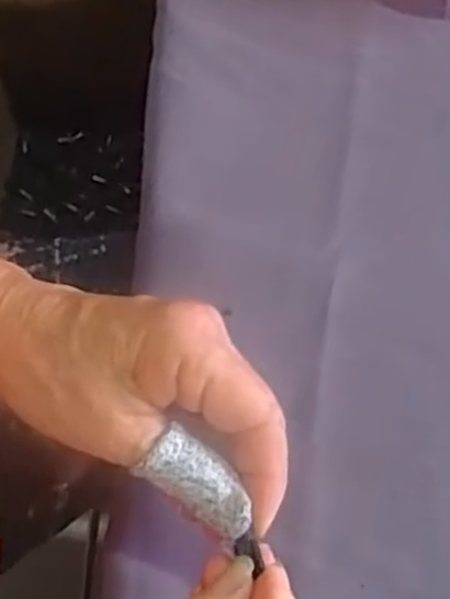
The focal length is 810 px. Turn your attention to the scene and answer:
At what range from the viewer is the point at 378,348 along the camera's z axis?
1.138ft

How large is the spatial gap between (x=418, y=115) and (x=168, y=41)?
11.9cm

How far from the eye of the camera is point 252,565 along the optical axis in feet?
0.86

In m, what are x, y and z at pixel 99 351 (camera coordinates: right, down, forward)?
(-0.041, 0.018, 0.265)

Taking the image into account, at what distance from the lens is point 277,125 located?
0.38 metres

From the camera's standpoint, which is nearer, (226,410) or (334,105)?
(226,410)

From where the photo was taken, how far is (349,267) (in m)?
0.35

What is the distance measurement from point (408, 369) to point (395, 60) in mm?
143

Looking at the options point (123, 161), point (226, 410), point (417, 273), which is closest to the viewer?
point (226, 410)

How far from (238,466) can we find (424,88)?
0.20 metres

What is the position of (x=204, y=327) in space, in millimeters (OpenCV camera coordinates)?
(-7, 10, 265)

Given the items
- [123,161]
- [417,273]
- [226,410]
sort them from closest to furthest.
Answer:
[226,410] → [417,273] → [123,161]

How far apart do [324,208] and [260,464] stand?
135mm

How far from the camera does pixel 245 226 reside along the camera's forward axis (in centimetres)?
36.2

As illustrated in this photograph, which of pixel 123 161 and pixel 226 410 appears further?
pixel 123 161

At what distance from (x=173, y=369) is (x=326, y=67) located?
0.617 feet

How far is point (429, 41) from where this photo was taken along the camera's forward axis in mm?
396

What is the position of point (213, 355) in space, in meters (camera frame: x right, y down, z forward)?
(-0.004, 0.019, 0.264)

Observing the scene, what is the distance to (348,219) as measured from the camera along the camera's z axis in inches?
14.21

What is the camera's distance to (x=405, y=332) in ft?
1.14

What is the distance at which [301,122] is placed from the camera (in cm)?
37.8

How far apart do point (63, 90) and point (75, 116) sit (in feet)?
0.12
